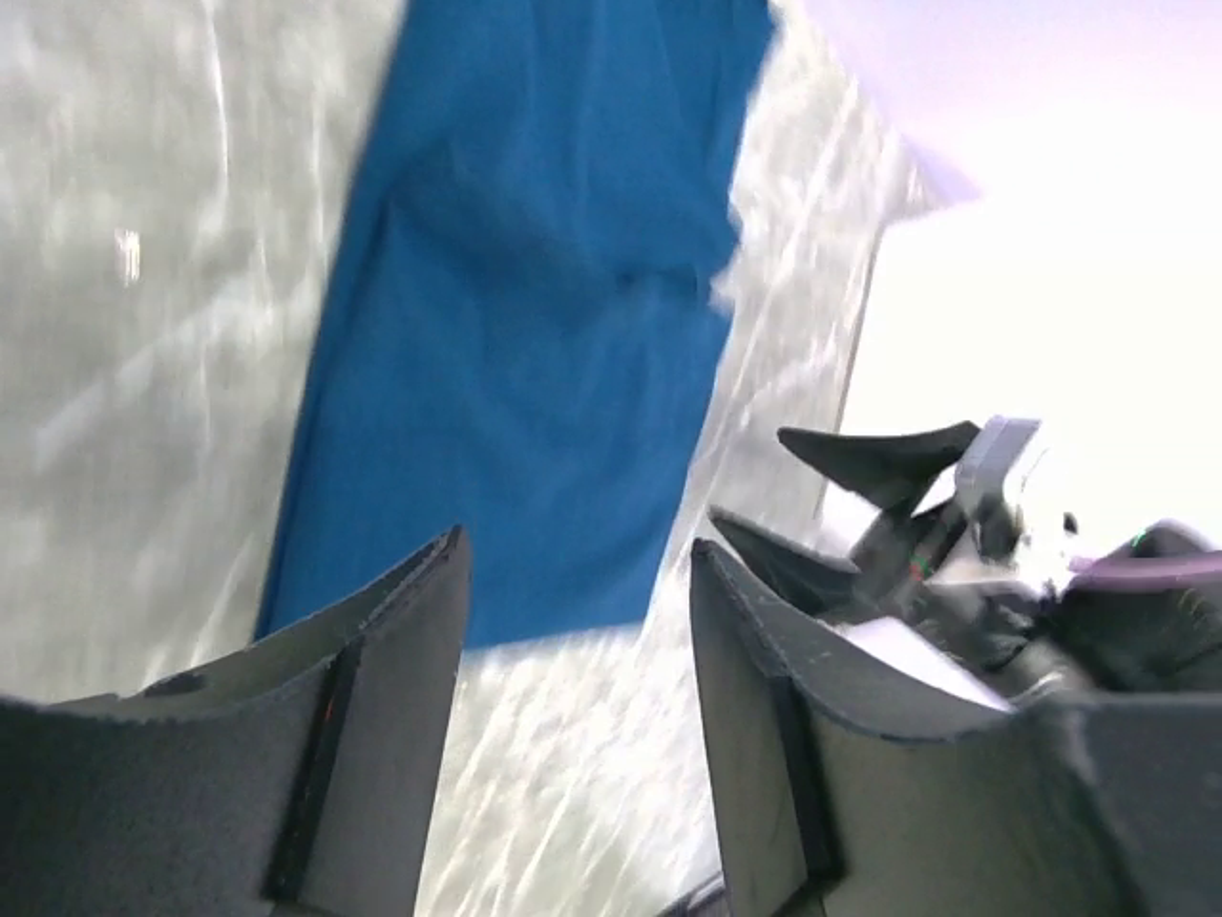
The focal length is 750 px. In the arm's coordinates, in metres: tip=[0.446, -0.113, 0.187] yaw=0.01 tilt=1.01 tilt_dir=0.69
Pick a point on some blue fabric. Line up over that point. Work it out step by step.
Blue fabric: pixel (524, 339)
Where the gripper would land: (197, 410)
Gap right in the picture ≈ 0.148 m
Gap up in the picture ≈ 0.009 m
Picture right, in the arm's axes = (cos(yaw), sin(yaw)) = (cos(0.01), sin(0.01)) = (1.000, 0.010)
Picture up, in the arm's axes = (-sin(yaw), cos(yaw)) = (-0.010, 1.000)
Move = gap right × picture right + gap up × picture up = 0.148 × (1.000, 0.010) + 0.009 × (-0.010, 1.000) = (0.148, 0.010) m
New position = tip + move = (0.446, -0.113) + (0.148, 0.010) = (0.594, -0.103) m
Distance to move = √(0.148² + 0.010²) = 0.148 m
Lined up to begin with (within 0.02 m)? 0.148 ≥ 0.02, so no
